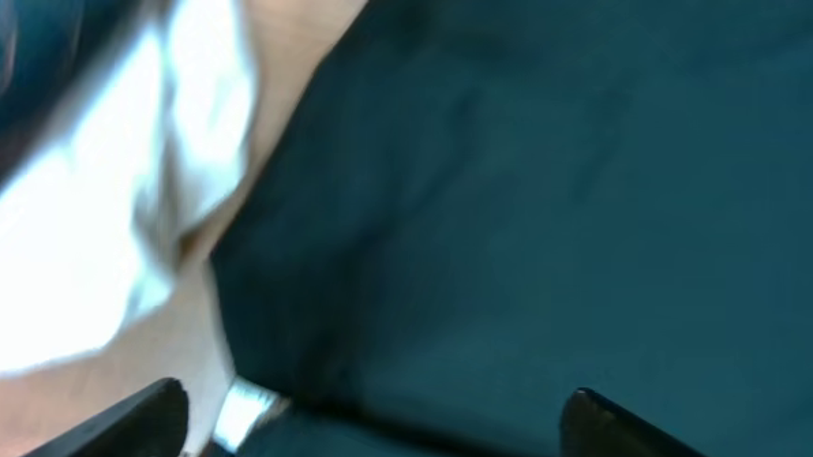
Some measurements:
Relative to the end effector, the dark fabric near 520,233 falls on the right.
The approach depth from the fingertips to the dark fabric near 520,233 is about 5 inches.
